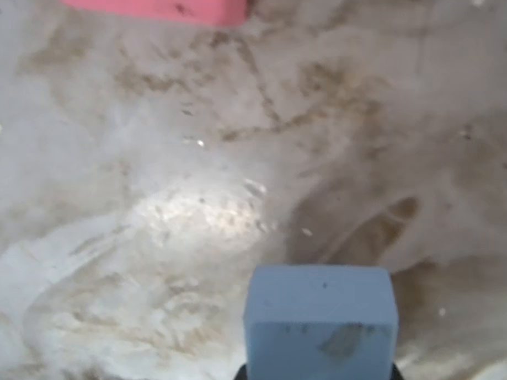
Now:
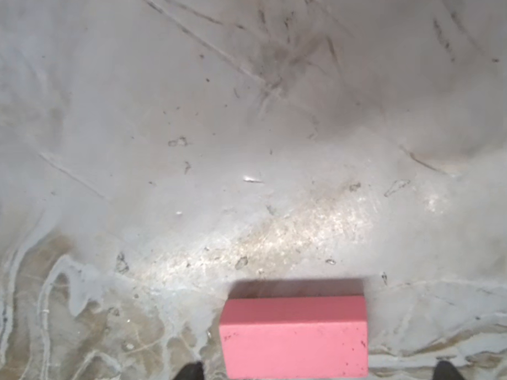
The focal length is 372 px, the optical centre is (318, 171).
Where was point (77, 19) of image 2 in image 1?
out of view
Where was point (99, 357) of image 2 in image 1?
out of view
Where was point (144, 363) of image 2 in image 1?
out of view
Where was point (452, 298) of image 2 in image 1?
out of view
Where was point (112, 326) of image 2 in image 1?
out of view
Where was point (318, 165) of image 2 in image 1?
out of view
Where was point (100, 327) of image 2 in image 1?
out of view
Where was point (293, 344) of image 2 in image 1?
out of view
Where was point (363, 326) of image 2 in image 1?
out of view
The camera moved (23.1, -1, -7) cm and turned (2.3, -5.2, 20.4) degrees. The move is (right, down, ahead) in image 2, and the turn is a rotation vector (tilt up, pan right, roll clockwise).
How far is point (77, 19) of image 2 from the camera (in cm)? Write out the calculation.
Match in image 1: out of view, so can't triangulate
Depth ~ 12.5 cm
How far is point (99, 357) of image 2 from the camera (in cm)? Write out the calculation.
Match in image 1: out of view, so can't triangulate
Depth ~ 17.7 cm
